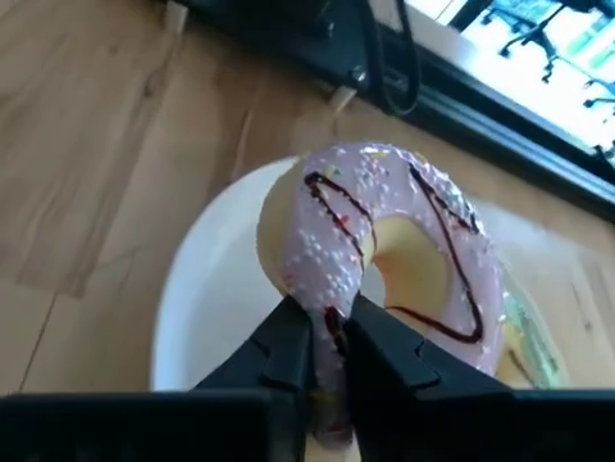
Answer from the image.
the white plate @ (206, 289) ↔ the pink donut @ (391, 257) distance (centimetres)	6.7
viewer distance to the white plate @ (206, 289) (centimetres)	14.7
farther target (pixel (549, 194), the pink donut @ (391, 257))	pixel (549, 194)
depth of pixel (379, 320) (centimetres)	8.4
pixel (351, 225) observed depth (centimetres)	10.1
